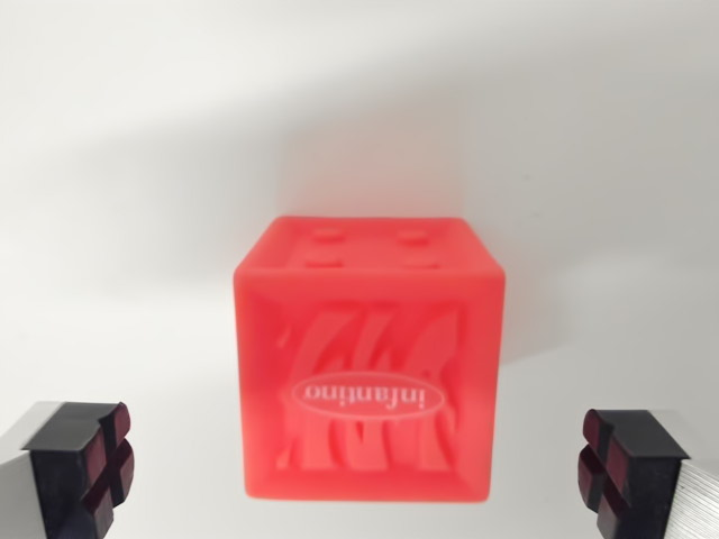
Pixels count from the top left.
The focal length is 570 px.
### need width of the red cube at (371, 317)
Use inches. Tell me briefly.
From the image, the width of the red cube at (371, 317) is estimated at 2.1 inches.

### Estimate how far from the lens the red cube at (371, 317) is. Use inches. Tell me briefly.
Along the camera's viewing axis, the red cube at (371, 317) is 4.6 inches out.

